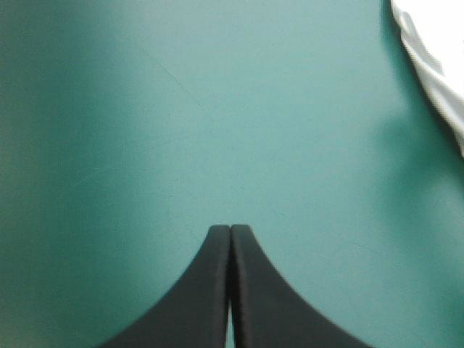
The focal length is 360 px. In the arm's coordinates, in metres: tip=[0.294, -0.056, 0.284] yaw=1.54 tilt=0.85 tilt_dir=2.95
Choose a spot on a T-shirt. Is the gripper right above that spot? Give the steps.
T-shirt: at (438, 65)
Where the gripper would land: (191, 305)
Error right in the picture: about 0.301 m
Error up in the picture: about 0.272 m
Picture right, in the arm's axes = (cos(yaw), sin(yaw)) = (cos(1.54), sin(1.54)) = (0.031, 1.000)
Picture up, in the arm's axes = (-sin(yaw), cos(yaw)) = (-1.000, 0.031)
Move = error right * picture right + error up * picture up = 0.301 * (0.031, 1.000) + 0.272 * (-1.000, 0.031) = (-0.263, 0.309) m
Goal = tip + move = (0.294, -0.056) + (-0.263, 0.309) = (0.031, 0.253) m
Distance to move = sqrt((-0.263)^2 + 0.309^2) = 0.406 m
Lined up (within 0.02 m)? 0.406 >= 0.02, so no
